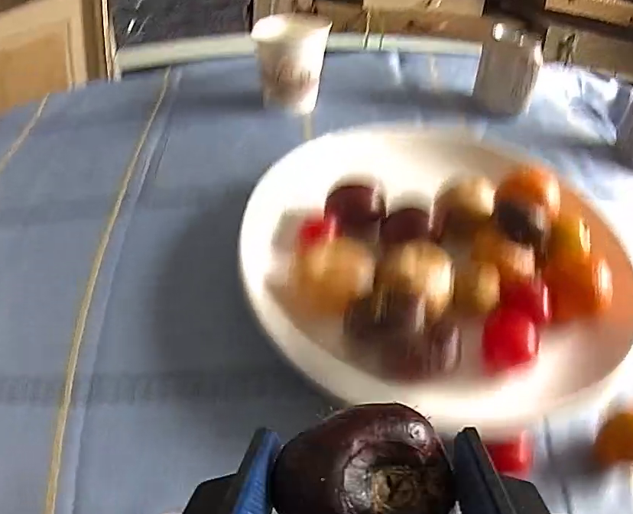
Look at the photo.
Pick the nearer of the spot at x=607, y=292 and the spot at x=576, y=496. the spot at x=576, y=496
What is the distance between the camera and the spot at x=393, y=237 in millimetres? approximately 276 mm
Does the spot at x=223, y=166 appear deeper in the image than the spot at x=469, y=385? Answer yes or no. yes
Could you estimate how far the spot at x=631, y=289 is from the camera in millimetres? approximately 250 mm
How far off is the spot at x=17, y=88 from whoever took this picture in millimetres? approximately 1013 mm
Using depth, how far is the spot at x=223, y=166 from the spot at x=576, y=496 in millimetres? approximately 346 mm
